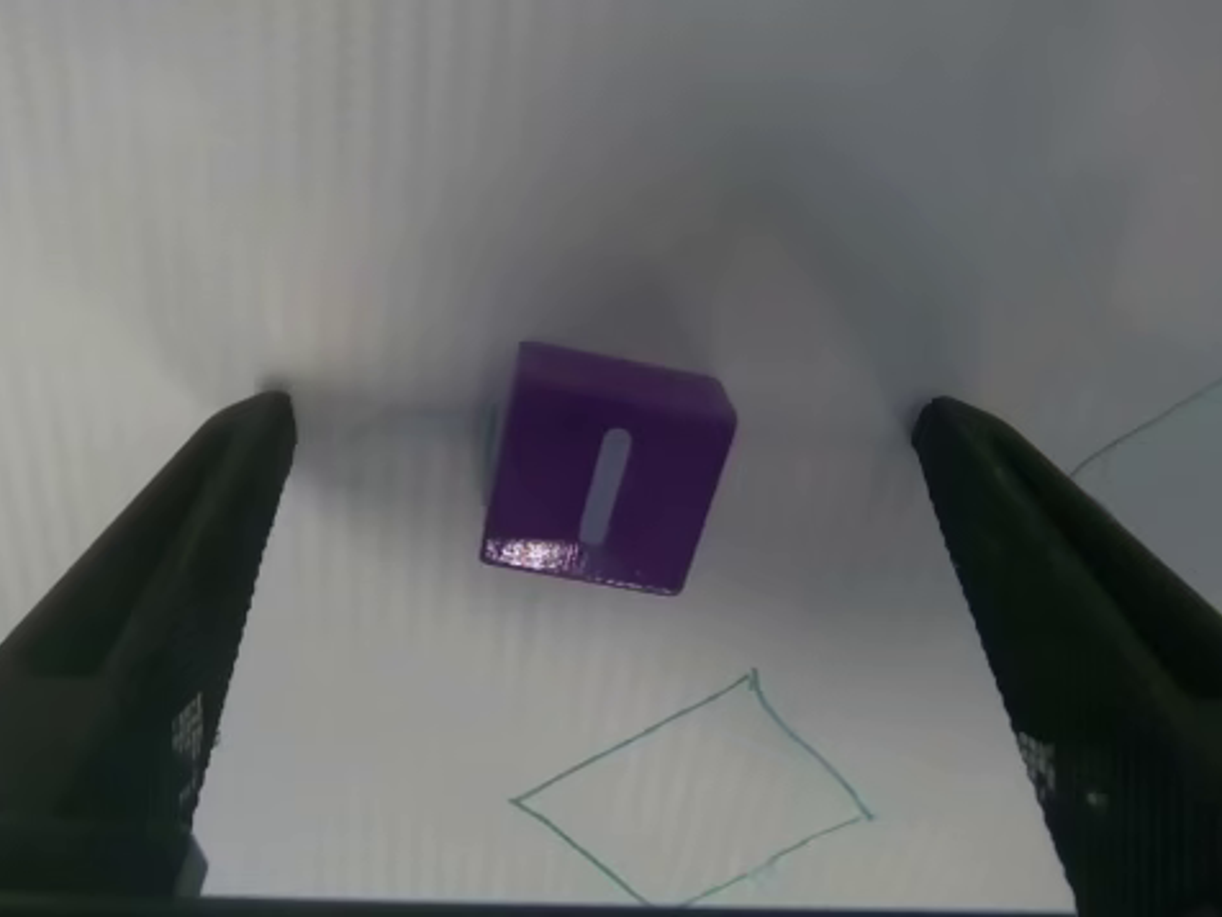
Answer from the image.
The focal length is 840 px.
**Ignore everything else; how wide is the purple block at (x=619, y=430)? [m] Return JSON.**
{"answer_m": 0.029}

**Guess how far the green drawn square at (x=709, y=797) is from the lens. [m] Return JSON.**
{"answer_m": 0.155}

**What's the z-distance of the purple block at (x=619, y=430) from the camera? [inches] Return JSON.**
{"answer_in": 4.2}

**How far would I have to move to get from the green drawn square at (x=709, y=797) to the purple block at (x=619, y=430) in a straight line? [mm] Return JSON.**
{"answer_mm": 86}

